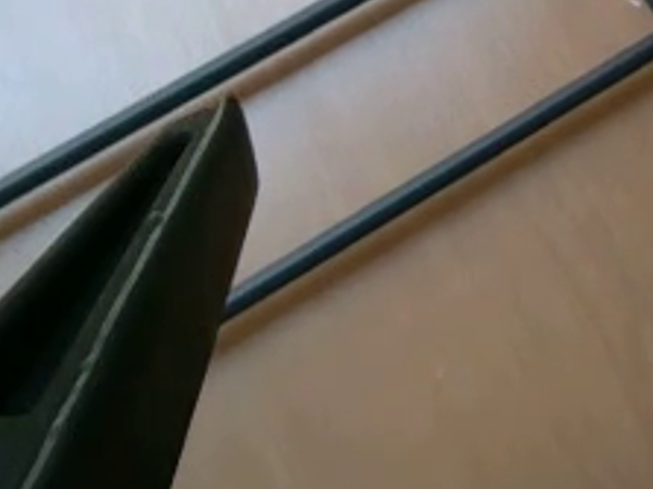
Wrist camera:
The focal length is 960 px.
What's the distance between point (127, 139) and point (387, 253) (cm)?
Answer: 22.6 centimetres
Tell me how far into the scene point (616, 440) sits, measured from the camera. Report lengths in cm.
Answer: 70.4 centimetres
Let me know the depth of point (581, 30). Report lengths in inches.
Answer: 30.0 inches
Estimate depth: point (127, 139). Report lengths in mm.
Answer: 800 millimetres
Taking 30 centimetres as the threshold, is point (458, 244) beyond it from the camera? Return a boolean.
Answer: true
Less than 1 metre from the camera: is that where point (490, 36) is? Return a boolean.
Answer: true
